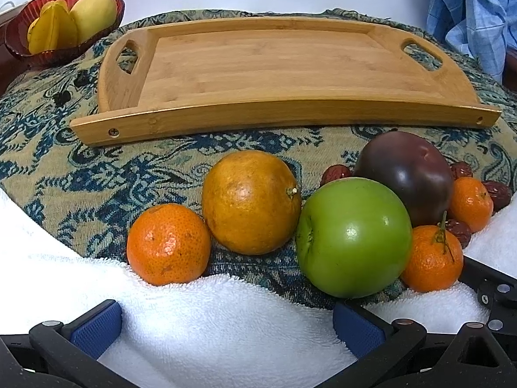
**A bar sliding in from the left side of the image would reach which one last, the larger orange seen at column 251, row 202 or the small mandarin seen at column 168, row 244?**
the larger orange

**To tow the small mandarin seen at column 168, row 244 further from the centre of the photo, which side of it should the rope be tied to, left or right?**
left

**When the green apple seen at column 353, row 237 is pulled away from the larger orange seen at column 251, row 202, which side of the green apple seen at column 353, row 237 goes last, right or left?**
left

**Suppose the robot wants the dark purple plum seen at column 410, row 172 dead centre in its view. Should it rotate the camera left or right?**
right

